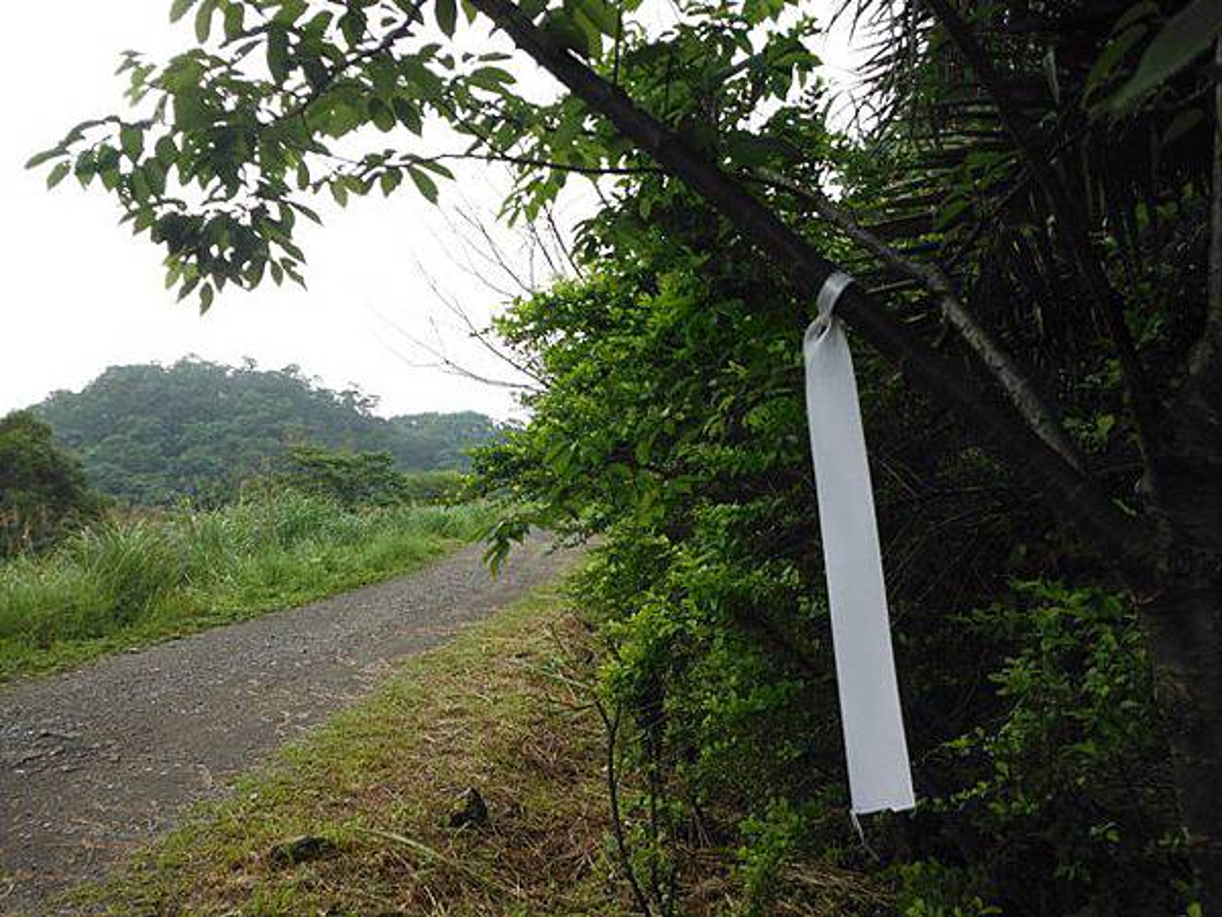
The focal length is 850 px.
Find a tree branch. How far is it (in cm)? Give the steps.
Pixel: (952, 312)
Endpoints: (756, 170), (1082, 459)
Apparent size = sqrt((1082 - 756)**2 + (459 - 170)**2) = 436 px
Actual size ~ 36.3 cm
Distance = focal length * actual size / apparent size = 850 * 36.3 / 436 = 70.8 cm
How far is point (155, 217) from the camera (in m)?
0.874
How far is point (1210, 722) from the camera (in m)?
0.598
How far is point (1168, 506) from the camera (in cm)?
61.1
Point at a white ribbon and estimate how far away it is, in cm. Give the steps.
Pixel: (852, 565)
Endpoints: (823, 284), (880, 810)
Apparent size = sqrt((880 - 823)**2 + (810 - 284)**2) = 529 px
Actual size ~ 37.7 cm
Distance = focal length * actual size / apparent size = 850 * 37.7 / 529 = 60.6 cm
